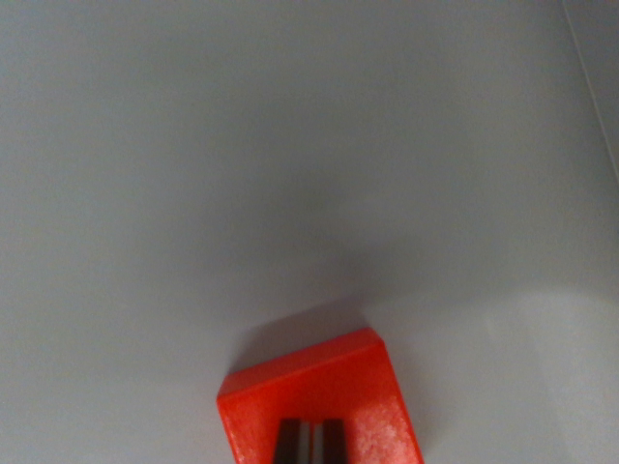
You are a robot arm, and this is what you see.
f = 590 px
Q1. What's the spatial distance between the spot at (467,420) and the spot at (476,243)? Answer in millimeters. Roughly is fine.
A1. Straight line: 51 mm.

Q2. From the spot at (49,87), how far is the spot at (177,320)? Answer in millimeters. Roughly is fine.
A2. My estimate is 71 mm.

Q3. Can you tell how far the spot at (49,87) is from the camera? Answer in millimeters. Roughly is fine.
A3. Somewhere near 158 mm.

Q4. The spot at (467,420) — depth? Answer in millimeters. Roughly is fine.
A4. That's 170 mm.

Q5. Compute the depth of the spot at (177,320) in camera coordinates. Answer in millimeters. Roughly is fine.
A5. About 163 mm.

